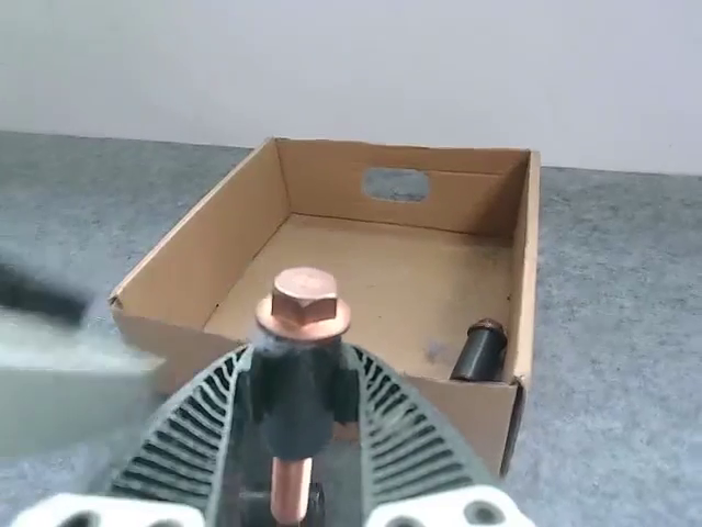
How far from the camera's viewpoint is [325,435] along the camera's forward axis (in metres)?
0.123

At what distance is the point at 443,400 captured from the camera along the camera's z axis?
0.648 ft

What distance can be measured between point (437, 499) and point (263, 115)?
0.485m

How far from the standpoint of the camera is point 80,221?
0.450m

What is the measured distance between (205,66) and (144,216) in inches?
6.59

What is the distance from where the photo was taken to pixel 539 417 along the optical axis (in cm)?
24.7

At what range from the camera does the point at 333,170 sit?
378 mm

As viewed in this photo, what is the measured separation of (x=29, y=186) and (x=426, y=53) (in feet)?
1.396

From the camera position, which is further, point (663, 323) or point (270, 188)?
point (270, 188)

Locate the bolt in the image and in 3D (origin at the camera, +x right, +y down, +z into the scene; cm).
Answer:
[303, 299], at (-1.2, 0.8, 10.8)

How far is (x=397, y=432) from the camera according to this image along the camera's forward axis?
0.094 metres

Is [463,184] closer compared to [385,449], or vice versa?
[385,449]

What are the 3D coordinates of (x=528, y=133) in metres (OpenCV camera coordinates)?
(0.149, -0.115, 0.441)

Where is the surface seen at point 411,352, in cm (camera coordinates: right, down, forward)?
(3.0, 5.2, 28.9)

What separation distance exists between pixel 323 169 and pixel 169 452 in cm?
31.1

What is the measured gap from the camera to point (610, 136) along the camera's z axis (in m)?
0.422

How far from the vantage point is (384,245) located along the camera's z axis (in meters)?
0.377
